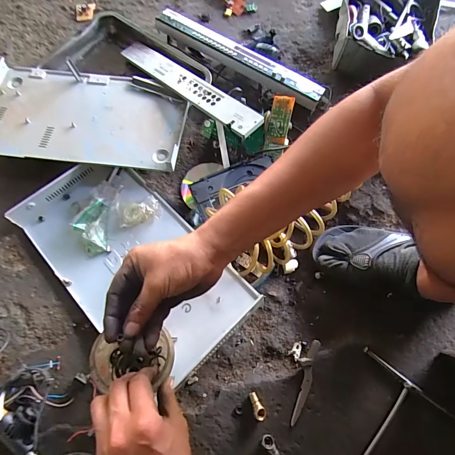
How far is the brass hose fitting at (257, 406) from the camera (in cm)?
51.8
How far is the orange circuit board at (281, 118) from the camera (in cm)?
64.7
